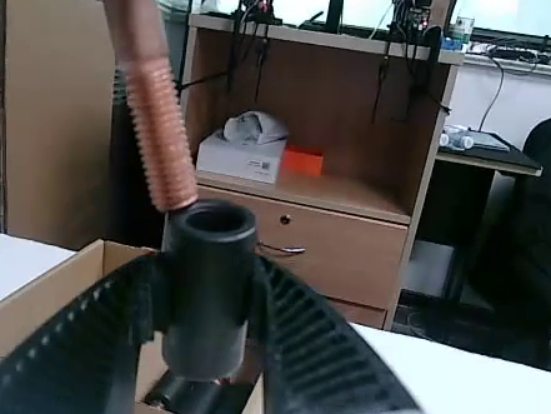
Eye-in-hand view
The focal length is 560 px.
Looking at the dark sleeve located at column 209, row 285, how wide is it? Round it. 2 centimetres
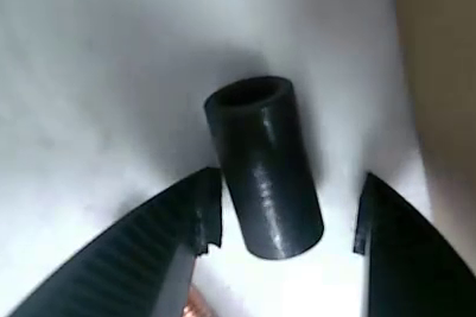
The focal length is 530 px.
Looking at the black sleeve located at column 266, row 164, how wide is it? Round it. 2 centimetres
